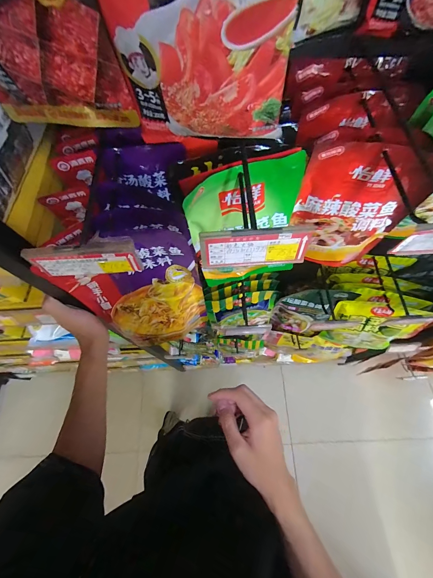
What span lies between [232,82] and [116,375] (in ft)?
4.418

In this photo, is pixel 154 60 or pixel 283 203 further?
pixel 283 203

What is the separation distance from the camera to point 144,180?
38.1 centimetres

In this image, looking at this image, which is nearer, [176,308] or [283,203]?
[283,203]

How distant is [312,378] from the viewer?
5.117 ft

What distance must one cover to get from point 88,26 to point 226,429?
1.391ft

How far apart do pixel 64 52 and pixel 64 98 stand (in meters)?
0.047

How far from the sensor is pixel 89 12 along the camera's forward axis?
0.618 ft

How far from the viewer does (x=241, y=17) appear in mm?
176

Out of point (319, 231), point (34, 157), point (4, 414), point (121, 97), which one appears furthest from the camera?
point (4, 414)

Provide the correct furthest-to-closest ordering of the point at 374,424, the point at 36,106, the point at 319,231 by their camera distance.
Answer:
the point at 374,424 → the point at 319,231 → the point at 36,106

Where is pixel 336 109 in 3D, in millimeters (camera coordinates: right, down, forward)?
(179, -266, 380)

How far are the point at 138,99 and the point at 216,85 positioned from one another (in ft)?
0.255

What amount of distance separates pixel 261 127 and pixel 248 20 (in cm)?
7.8

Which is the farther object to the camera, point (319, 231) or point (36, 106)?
point (319, 231)

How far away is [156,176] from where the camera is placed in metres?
0.380

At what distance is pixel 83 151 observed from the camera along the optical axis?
0.372m

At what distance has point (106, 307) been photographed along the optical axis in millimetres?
404

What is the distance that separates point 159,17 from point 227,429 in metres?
0.411

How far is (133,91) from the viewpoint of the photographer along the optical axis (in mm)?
235

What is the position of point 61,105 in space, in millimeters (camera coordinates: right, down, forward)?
(-158, -186, 259)

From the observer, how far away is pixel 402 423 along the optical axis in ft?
4.871

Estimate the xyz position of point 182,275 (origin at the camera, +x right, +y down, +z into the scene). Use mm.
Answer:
(-52, -21, 391)
